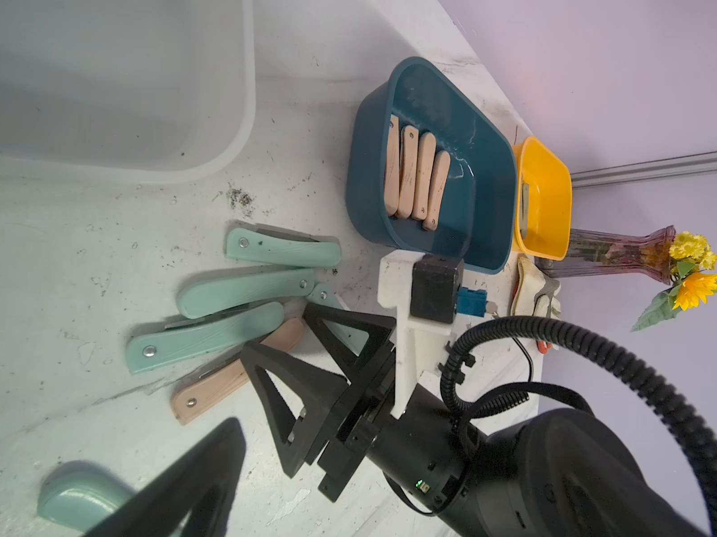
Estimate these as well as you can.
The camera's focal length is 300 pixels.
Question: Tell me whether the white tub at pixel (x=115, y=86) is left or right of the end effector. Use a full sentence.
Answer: Horizontally, the white tub is offset from the gripper to the left.

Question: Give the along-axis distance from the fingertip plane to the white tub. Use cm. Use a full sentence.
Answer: The gripper's remaining advance to be level with the white tub is 13.9 cm.

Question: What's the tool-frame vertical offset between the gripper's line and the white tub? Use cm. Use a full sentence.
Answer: Aligning the fingers with the white tub, as seen in the wrist camera, takes a vertical move of 9.6 cm up.

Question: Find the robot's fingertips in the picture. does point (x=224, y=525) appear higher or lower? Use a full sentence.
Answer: Point (x=224, y=525) is lower in the picture.

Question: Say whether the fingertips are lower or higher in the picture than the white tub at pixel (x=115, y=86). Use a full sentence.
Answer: In the picture, the fingertips appear lower than the white tub at pixel (x=115, y=86).

